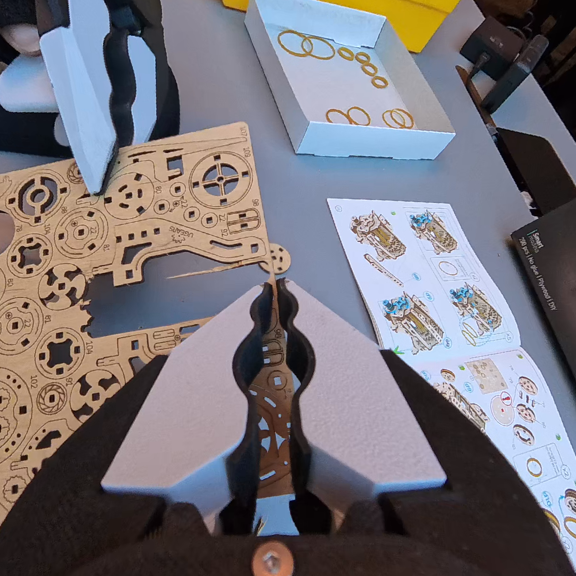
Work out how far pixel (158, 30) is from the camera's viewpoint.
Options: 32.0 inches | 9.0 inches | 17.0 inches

9.0 inches

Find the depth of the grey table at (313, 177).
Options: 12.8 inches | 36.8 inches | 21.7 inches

12.8 inches

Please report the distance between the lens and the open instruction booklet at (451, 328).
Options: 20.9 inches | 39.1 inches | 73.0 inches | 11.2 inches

11.2 inches

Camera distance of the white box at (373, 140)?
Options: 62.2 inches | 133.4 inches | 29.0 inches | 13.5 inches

13.5 inches

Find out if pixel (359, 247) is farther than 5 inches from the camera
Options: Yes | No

Yes

